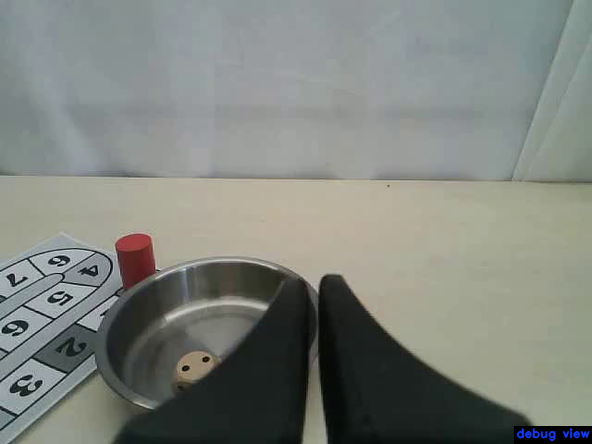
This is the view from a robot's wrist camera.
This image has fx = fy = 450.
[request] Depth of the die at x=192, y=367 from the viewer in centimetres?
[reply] 34.0
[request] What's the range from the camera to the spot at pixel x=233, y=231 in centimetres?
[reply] 57.9
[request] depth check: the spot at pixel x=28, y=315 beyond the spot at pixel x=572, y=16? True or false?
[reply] false
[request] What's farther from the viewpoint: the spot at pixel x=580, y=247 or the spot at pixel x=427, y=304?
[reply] spot at pixel x=580, y=247
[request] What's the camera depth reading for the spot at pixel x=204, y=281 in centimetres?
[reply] 44.4
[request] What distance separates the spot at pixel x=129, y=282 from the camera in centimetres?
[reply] 45.5
